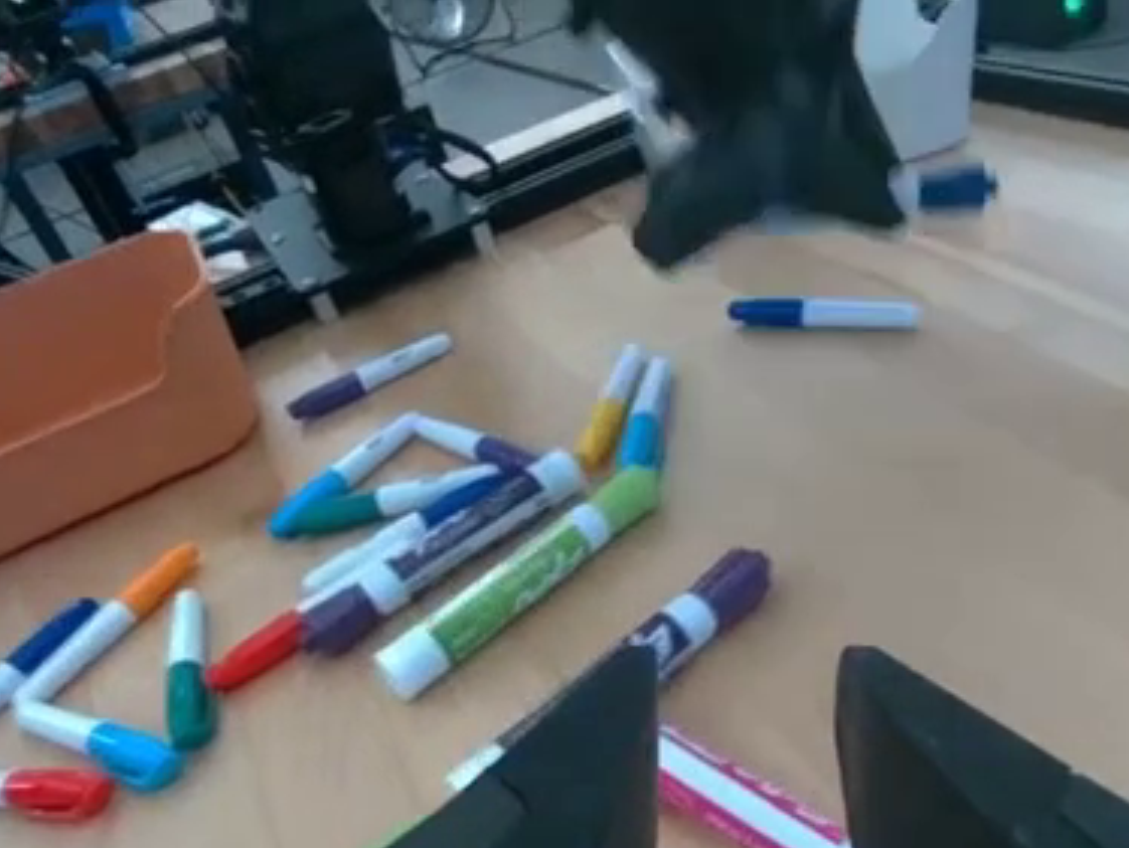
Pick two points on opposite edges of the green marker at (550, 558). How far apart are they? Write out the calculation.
Physical span ≈ 12.1 cm
Edges: (386, 681), (657, 479)
Apparent span = √((657 - 386)² + (681 - 479)²) = 338 px
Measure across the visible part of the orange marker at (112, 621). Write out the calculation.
Physical span ≈ 8.4 cm
Edges: (22, 700), (195, 549)
Apparent span = √((195 - 22)² + (700 - 549)²) = 230 px
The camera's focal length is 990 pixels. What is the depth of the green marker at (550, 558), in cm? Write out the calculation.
Depth = focal length · physical span / apparent span = 990 · 12.1 / 338 = 35.4 cm
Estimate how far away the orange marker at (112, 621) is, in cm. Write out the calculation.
Depth = focal length · physical span / apparent span = 990 · 8.4 / 230 = 36.2 cm
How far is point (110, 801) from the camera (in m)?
0.317
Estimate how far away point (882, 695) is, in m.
0.092
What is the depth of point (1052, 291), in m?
0.431
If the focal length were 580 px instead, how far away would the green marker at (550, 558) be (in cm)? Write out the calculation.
Depth = focal length · physical span / apparent span = 580 · 12.1 / 338 = 20.8 cm
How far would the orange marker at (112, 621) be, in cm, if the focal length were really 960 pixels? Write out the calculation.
Depth = focal length · physical span / apparent span = 960 · 8.4 / 230 = 35.1 cm
